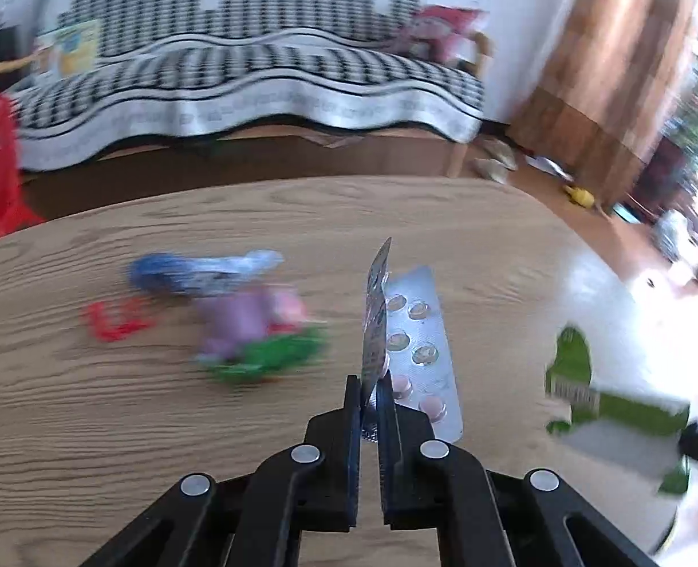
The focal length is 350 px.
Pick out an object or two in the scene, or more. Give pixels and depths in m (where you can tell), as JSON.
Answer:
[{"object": "blue foil wrapper", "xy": [202, 275], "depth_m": 0.265}, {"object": "wooden table", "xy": [47, 412]}, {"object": "silver pill blister pack", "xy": [422, 346], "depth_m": 0.138}, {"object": "red scrap", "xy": [118, 330], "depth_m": 0.244}, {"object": "striped sofa", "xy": [248, 74], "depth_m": 0.765}]

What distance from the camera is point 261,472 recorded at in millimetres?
69

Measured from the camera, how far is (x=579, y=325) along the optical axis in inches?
12.81

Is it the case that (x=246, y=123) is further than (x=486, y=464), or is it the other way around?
(x=246, y=123)

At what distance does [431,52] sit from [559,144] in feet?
4.30

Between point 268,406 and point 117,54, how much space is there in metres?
1.40

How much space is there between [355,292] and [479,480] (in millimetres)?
251

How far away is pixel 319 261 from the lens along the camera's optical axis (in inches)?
13.05

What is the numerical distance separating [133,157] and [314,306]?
965 millimetres

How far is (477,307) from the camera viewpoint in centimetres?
31.9

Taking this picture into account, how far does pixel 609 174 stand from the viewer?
1.47 meters

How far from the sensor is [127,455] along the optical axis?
0.594 feet

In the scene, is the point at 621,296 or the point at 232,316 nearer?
the point at 232,316

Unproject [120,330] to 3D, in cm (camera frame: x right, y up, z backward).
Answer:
(-18.9, -3.7, -24.4)

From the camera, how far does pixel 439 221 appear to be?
1.341 ft

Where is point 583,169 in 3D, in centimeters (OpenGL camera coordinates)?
(135.9, 68.2, -165.0)

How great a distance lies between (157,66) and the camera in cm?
71.7

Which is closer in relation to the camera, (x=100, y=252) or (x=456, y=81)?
(x=100, y=252)
